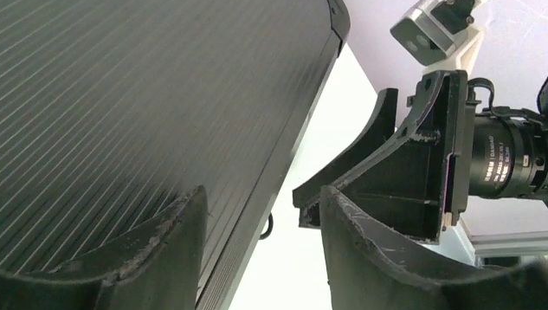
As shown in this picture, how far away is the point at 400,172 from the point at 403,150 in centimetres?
1.4

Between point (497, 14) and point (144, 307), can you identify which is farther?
point (497, 14)

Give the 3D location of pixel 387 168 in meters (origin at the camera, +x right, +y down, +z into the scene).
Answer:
(0.067, 0.008, 0.223)

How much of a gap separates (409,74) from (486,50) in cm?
10.6

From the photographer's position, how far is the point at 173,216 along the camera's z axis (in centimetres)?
10.9

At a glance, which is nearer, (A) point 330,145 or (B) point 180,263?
(B) point 180,263

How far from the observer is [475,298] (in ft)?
0.143

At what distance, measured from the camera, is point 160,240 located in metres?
0.089

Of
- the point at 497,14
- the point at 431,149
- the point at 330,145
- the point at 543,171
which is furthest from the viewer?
the point at 497,14

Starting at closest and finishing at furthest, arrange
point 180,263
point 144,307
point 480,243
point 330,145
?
point 144,307 < point 180,263 < point 330,145 < point 480,243

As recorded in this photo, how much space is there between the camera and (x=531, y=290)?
3.5 centimetres

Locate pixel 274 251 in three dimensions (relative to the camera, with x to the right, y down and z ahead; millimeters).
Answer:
(0, 83, 321)

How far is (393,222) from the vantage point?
0.226 m

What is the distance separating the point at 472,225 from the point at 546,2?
17.03 inches

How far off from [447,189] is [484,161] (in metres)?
0.041

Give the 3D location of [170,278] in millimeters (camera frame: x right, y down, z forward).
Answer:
(-25, 30, 90)

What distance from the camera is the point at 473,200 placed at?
0.693 m

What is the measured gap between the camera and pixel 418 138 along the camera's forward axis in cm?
21.6

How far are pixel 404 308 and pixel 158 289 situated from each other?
0.051 metres

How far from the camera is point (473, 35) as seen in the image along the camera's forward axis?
9.64 inches

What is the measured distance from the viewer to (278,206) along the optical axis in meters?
0.338

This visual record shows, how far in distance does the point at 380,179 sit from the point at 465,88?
0.070 metres

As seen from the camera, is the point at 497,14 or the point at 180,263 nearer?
the point at 180,263
